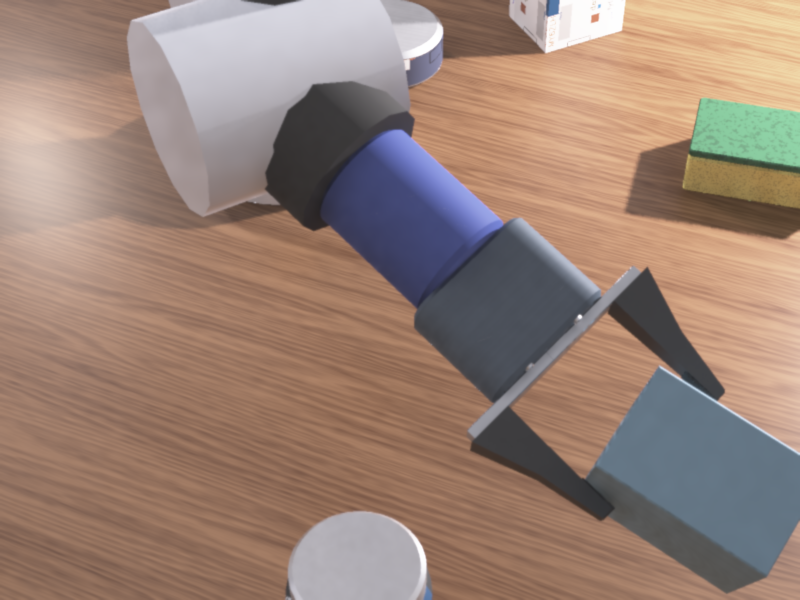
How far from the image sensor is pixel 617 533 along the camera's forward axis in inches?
28.68

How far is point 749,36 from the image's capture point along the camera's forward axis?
1075 millimetres

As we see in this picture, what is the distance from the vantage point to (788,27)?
1083 millimetres

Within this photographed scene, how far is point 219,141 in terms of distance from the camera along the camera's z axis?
0.630 metres

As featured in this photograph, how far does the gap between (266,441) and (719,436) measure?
0.297 metres

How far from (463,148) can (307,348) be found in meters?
0.231

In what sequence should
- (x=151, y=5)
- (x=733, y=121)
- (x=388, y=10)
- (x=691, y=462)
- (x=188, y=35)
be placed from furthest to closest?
(x=151, y=5)
(x=388, y=10)
(x=733, y=121)
(x=188, y=35)
(x=691, y=462)

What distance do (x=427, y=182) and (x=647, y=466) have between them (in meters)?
0.174

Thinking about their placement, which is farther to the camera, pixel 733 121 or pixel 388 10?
pixel 388 10

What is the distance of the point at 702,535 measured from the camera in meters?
0.574

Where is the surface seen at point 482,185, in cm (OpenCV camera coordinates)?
(6.0, -8.4, 94.5)

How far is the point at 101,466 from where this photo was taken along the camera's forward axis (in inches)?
30.27

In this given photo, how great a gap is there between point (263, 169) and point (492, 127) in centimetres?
37.4

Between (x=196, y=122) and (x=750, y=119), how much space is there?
471 mm

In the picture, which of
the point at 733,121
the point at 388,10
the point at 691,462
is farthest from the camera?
the point at 388,10

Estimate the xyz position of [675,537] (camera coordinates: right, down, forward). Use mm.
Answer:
(129, 111, 606)

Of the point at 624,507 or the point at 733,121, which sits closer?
the point at 624,507

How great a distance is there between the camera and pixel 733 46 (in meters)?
1.065

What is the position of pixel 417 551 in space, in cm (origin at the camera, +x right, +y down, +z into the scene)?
(0.8, 11.1, 57.0)

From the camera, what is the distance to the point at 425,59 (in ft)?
3.339

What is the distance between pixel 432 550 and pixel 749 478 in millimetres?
207

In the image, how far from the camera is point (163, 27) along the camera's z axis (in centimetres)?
63.6

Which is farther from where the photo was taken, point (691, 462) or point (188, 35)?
point (188, 35)
